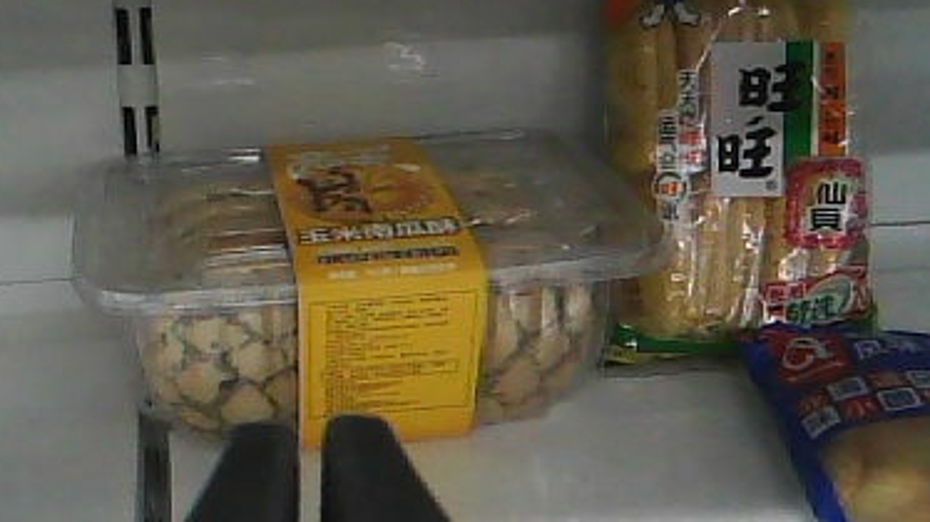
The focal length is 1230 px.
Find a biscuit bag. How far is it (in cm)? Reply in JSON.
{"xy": [729, 108], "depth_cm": 55.6}
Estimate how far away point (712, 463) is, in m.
0.501
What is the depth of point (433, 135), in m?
0.611
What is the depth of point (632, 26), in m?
0.564
